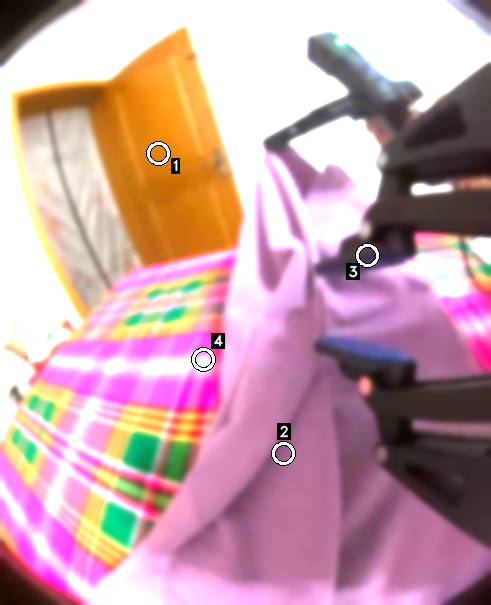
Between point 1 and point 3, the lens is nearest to point 3.
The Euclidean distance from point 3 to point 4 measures 0.180 meters.
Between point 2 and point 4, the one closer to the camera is point 2.
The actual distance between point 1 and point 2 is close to 1.602 meters.
